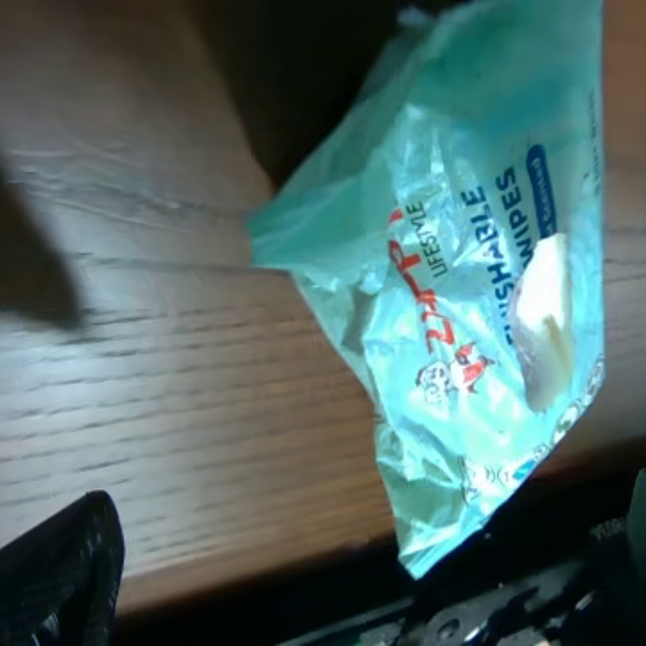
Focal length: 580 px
The forward distance from the fingertips along the gripper's pointing direction to the teal wipes packet is 0.7 inches.
The lateral correction needed for the teal wipes packet is to the right.
